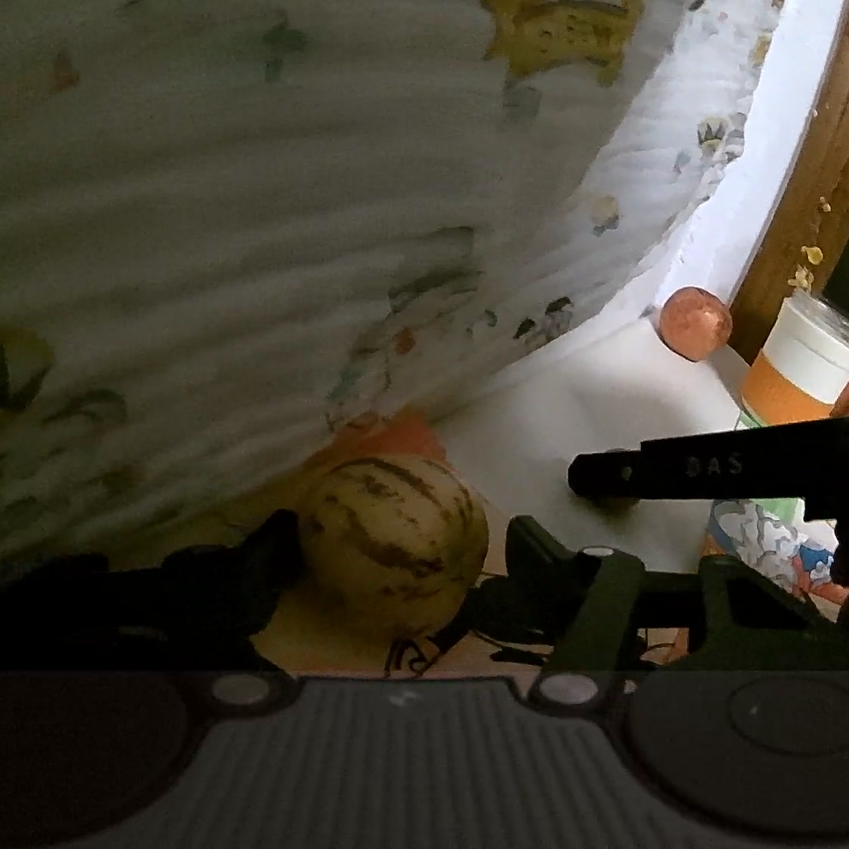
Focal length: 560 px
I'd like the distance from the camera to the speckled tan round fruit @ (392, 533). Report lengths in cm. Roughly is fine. That's 13 cm.
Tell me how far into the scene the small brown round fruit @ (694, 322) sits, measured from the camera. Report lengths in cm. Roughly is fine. 41 cm from the camera.
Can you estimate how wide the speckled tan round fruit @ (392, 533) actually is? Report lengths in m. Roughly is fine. About 0.05 m across.
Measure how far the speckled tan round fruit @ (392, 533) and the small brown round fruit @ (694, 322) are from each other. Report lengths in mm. They're about 380 mm apart.
